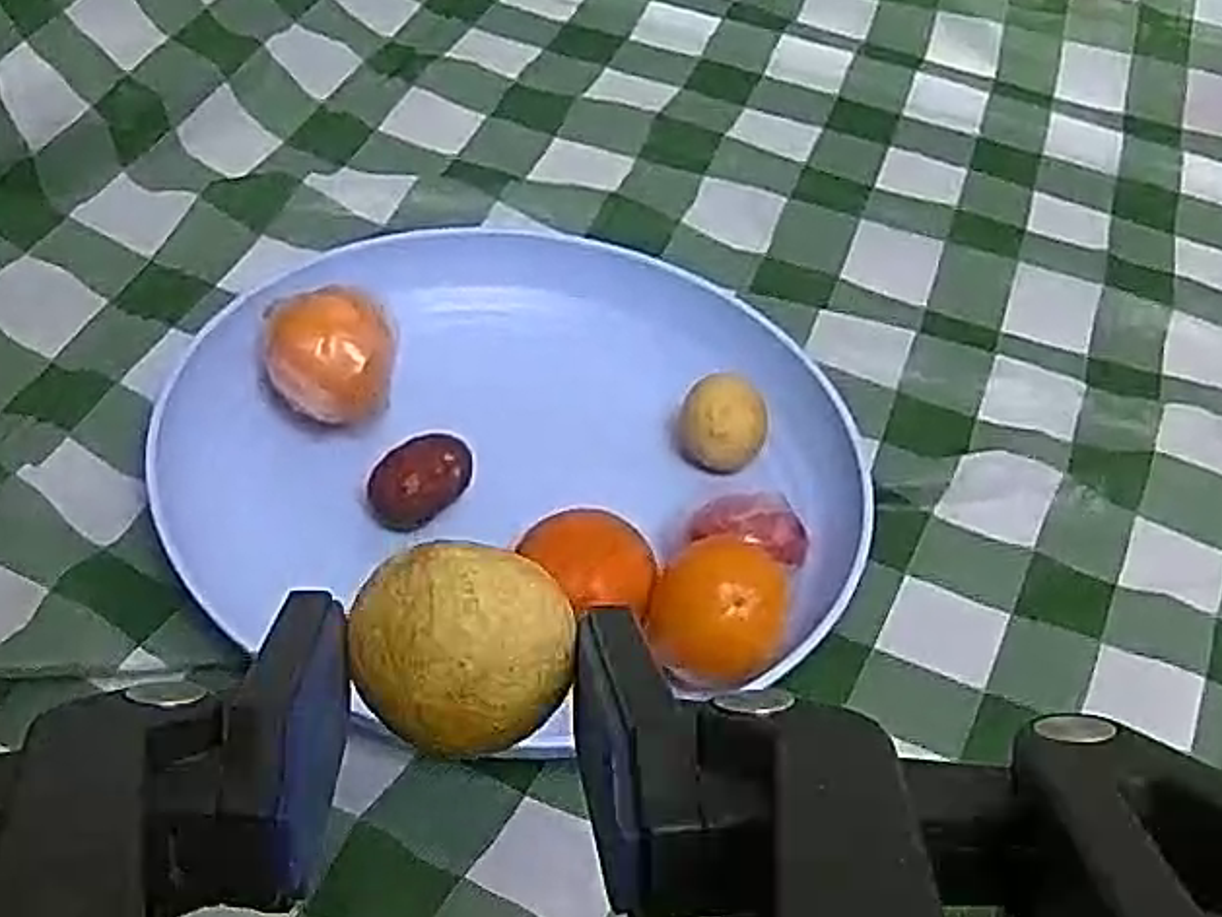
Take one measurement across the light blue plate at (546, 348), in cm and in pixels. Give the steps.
Physical size: about 19.9 cm
Edge pixels: (149, 422), (866, 471)
Size in pixels = sqrt((866 - 149)^2 + (471 - 422)^2) = 719 px
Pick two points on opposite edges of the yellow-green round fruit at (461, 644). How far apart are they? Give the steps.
Physical size: about 2.1 cm
Edge pixels: (461, 543), (461, 756)
Size in pixels = 756 - 543 = 213 px
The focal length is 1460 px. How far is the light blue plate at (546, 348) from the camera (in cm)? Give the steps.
Distance from the camera = focal length * physical size / size in pixels = 1460 * 19.9 / 719 = 40.4 cm
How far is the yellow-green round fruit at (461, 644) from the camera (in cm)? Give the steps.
Distance from the camera = focal length * physical size / size in pixels = 1460 * 2.1 / 213 = 14.4 cm
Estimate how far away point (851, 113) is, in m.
0.577
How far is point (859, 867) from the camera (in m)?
0.076
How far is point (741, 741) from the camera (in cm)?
10.1
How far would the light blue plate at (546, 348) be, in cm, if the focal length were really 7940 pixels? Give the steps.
Distance from the camera = focal length * physical size / size in pixels = 7940 * 19.9 / 719 = 219.8 cm
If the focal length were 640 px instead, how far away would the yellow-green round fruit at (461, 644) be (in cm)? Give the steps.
Distance from the camera = focal length * physical size / size in pixels = 640 * 2.1 / 213 = 6.3 cm
